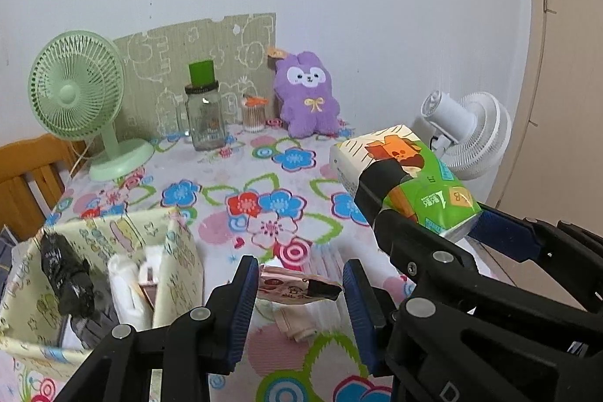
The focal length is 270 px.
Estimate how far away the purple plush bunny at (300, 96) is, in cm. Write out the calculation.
Real size ≈ 11.7 cm
Edge pixels: (281, 101), (331, 89)
Size in pixels = sqrt((331 - 281)^2 + (101 - 89)^2) = 51 px
Distance = focal length * real size / size in pixels = 270 * 11.7 / 51 = 61.9 cm
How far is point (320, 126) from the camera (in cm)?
58.5
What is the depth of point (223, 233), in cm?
35.1
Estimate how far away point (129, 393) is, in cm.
4.2
